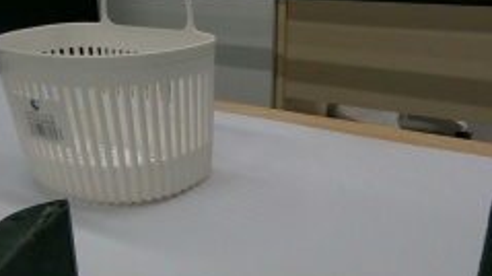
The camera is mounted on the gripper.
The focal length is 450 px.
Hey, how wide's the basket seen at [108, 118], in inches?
5.8 in
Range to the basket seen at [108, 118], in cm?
26.9 cm
